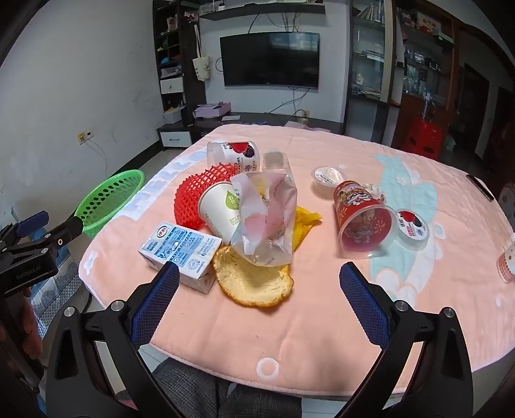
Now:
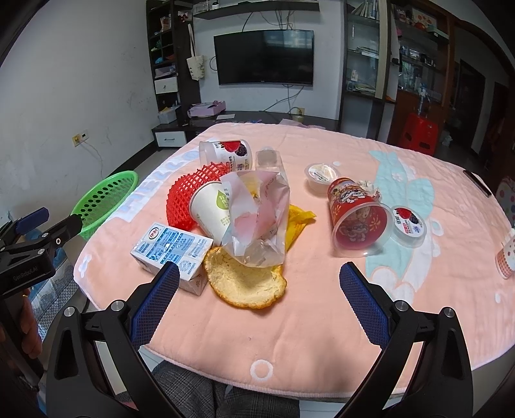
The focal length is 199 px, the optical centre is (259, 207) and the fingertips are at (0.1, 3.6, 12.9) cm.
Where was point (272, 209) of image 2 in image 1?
[280, 210]
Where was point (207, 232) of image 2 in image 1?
[215, 232]
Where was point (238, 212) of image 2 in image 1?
[248, 212]
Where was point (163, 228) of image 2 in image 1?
[171, 227]
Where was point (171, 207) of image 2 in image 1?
[179, 206]
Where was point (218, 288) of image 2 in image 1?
[226, 286]
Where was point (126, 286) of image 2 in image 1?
[132, 284]
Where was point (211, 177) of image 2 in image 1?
[219, 177]
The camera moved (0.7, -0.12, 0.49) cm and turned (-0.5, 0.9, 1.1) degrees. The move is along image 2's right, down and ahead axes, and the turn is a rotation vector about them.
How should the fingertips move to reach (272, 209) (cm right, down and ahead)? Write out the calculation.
Same point in image 1: (280, 210)
Lens distortion: small
With the camera's turn undone = (280, 210) rotated by (0.5, -0.9, -1.1) degrees = (277, 208)
Shift in x = 277 - 272 = 5 px, too small to triangulate
Depth: about 24.0 cm
Right of the camera = (x - centre x) * depth / focal length = (272 - 259) * 24.0 / 199 = 1.6 cm
Down from the camera = (y - centre y) * depth / focal length = (209 - 207) * 24.0 / 199 = 0.2 cm
Offset = (right, down, depth) - fingertips = (1.6, 0.2, 24.0) - (0.1, 3.6, 12.9) = (1.5, -3.4, 11.1) cm
Between the fingers? no
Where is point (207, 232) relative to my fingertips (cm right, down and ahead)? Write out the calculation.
Same point in image 1: (215, 232)
Lens distortion: small
With the camera's turn undone = (215, 232) rotated by (0.5, -0.9, -1.1) degrees = (212, 231)
Shift in x = 212 - 207 = 5 px, too small to triangulate
Depth: about 25.5 cm
Right of the camera: about -6.9 cm
Down from the camera: about 3.3 cm
Offset = (right, down, depth) - fingertips = (-6.9, 3.3, 25.5) - (0.1, 3.6, 12.9) = (-7.0, -0.3, 12.6) cm
Between the fingers? no
